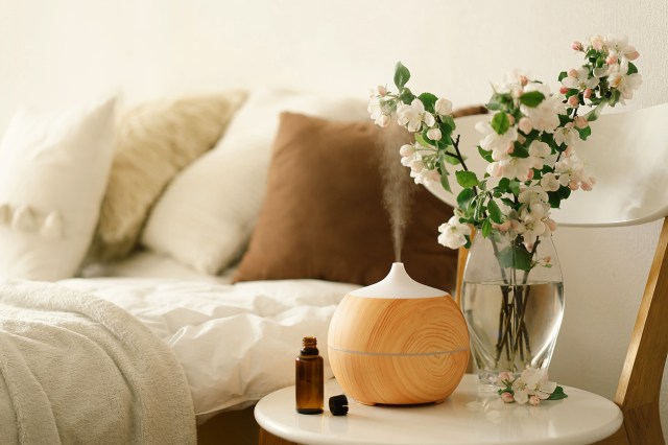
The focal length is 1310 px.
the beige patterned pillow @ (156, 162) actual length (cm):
43
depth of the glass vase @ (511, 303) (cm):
170
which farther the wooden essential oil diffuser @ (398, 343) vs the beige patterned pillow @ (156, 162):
beige patterned pillow
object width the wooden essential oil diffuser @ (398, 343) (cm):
18
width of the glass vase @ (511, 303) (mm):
130
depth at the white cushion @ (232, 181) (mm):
2412
